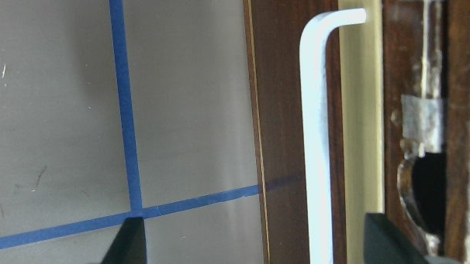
Tell me the gap between the fingertips and the white metal handle at (317, 30). Use inches.
=> 3.7
